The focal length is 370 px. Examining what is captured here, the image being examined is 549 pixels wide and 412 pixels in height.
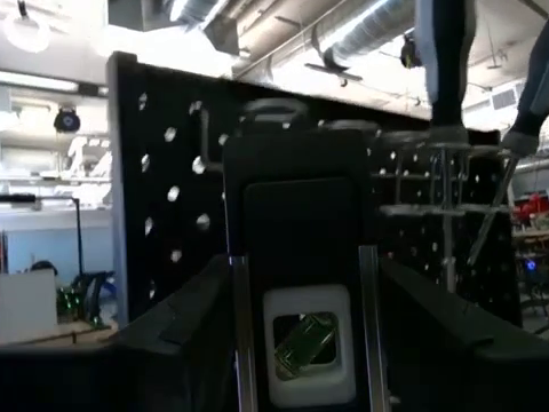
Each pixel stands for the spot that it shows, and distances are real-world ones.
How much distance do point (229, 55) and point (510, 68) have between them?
3.75m

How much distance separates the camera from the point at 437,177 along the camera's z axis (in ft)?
0.74

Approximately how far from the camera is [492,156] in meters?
0.26

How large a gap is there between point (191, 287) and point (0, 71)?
288.0cm

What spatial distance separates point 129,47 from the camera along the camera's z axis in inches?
101.85

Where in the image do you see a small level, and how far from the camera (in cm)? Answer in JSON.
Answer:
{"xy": [302, 343], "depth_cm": 8.9}

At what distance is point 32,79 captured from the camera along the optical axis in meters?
2.42

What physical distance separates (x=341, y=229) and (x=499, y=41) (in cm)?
497.7

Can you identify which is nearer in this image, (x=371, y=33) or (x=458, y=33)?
(x=458, y=33)

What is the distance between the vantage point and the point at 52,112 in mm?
4337

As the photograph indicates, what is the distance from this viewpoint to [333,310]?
8.9 centimetres

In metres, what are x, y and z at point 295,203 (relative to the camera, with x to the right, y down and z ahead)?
(0.005, -0.001, 0.091)

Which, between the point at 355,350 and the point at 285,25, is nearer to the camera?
the point at 355,350

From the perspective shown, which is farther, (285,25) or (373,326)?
(285,25)

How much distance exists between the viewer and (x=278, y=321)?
0.298ft

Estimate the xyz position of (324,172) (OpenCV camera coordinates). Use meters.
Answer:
(0.012, -0.008, 0.092)

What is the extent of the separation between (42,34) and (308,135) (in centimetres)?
363.7

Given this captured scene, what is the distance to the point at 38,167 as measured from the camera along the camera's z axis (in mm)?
4722
